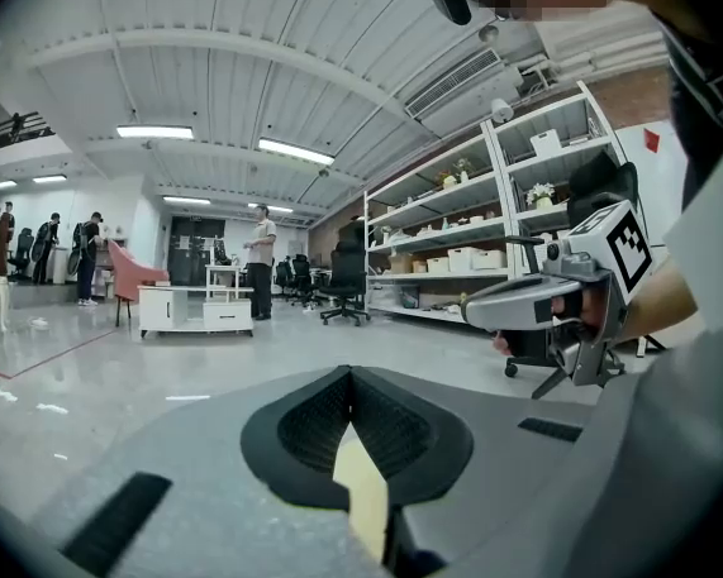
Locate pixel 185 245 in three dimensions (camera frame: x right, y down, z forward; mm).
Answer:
(-5134, -1176, 4222)

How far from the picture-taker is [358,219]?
3.634 meters

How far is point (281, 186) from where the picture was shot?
4.208 metres

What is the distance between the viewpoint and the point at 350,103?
1.929 metres

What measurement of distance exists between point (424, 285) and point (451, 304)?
2.095 feet

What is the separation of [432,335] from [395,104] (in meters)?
2.883

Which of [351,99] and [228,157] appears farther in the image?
[228,157]

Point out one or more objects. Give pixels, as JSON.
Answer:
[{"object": "white cabinet", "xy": [190, 309]}, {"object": "basket", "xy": [361, 496]}]

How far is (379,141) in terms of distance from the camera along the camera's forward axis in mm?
2764

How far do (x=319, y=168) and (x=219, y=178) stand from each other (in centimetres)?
251.8

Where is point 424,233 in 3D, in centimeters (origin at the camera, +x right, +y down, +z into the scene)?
(72.2, -62.3, 206.4)

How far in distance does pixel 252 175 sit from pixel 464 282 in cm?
469.4

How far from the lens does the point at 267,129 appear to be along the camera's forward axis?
223.8cm

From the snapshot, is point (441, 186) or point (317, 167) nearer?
point (441, 186)

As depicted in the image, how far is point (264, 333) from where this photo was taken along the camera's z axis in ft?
5.708

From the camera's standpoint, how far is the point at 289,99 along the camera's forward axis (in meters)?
1.742

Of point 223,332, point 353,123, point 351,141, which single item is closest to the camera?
point 223,332

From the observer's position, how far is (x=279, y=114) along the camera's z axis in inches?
77.88
